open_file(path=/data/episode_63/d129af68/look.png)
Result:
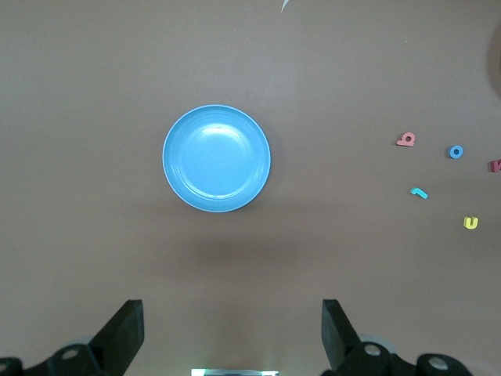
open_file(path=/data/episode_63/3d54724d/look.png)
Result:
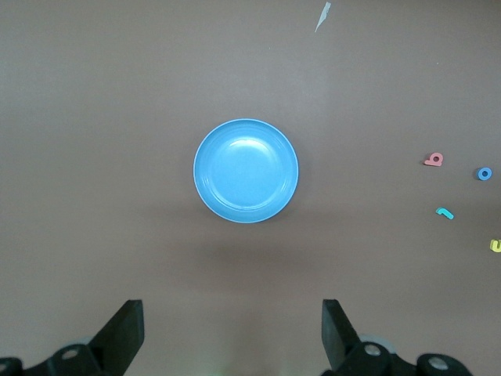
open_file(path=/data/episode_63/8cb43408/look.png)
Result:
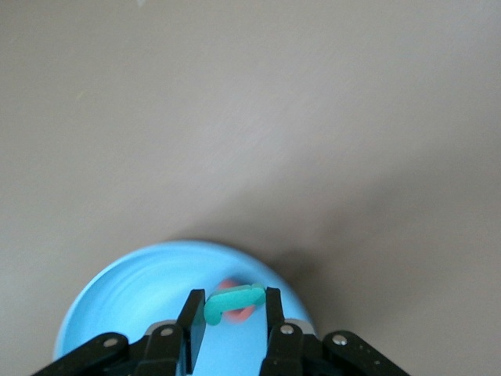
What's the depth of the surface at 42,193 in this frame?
About 9.8 in

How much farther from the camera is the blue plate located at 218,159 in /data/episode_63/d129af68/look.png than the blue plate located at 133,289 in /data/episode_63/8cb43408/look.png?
13.1 in

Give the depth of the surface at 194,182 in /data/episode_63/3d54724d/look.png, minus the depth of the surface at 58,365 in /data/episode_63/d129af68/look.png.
18.8 in

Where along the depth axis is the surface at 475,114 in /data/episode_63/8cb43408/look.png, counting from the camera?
About 9.2 in

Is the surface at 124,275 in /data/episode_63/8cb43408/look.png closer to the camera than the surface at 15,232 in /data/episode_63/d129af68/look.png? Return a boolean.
True

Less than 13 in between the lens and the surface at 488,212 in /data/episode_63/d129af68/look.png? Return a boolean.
False

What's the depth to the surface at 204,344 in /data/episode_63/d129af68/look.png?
About 25.9 in

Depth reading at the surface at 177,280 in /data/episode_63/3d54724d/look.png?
About 25.1 in

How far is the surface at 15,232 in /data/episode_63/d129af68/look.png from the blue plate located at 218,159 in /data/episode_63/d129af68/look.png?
About 17.1 in

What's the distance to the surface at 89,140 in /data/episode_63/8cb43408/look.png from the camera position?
About 9.6 in

